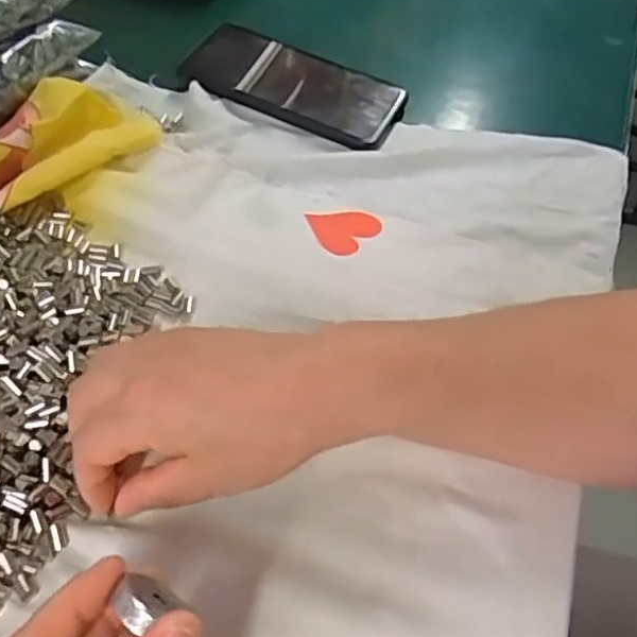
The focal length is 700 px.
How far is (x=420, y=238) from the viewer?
44.1 centimetres

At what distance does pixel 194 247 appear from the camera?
1.338ft

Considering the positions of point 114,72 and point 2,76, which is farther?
point 114,72

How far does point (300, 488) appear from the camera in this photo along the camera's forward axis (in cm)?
33.3

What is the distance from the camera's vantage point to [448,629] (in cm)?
29.8

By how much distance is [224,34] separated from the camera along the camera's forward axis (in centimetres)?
52.6

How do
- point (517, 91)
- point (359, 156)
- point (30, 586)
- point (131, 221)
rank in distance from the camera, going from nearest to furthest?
point (30, 586)
point (131, 221)
point (359, 156)
point (517, 91)

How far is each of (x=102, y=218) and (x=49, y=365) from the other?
117mm

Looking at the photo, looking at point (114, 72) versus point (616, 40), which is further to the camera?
point (616, 40)

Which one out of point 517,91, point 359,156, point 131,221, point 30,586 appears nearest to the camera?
point 30,586

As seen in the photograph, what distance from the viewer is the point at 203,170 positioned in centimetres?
44.9

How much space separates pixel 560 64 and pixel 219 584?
50.0cm

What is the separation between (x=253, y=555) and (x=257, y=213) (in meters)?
0.213

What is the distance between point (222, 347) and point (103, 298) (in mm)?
123

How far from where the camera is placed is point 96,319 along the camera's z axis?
0.367m

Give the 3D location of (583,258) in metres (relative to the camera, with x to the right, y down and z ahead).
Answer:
(0.163, -0.038, 0.442)

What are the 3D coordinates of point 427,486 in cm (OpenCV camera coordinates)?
(5.1, 7.9, 33.8)

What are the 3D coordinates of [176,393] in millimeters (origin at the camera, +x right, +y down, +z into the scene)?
(-55, 28, 268)

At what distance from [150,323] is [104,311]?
0.082 feet

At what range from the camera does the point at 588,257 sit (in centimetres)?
44.3

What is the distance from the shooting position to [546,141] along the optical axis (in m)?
0.509

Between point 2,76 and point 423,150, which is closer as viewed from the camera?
point 2,76

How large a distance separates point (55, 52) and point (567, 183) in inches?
14.29
